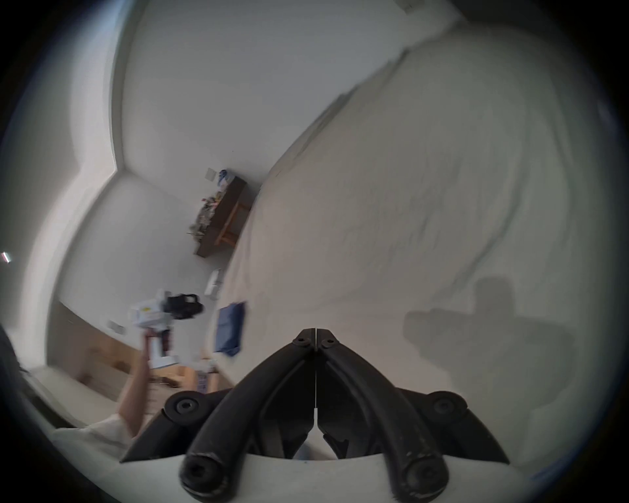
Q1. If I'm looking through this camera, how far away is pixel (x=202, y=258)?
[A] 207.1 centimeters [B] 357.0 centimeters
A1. [A] 207.1 centimeters

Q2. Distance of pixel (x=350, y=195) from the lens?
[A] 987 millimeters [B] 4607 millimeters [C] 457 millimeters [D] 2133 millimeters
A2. [C] 457 millimeters

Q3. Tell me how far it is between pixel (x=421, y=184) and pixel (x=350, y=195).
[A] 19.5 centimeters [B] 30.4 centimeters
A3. [A] 19.5 centimeters

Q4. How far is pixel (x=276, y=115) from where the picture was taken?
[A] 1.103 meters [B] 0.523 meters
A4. [A] 1.103 meters

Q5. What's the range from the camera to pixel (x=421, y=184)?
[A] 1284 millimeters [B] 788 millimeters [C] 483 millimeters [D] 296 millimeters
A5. [D] 296 millimeters

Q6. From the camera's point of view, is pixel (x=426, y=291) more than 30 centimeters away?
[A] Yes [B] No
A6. [B] No

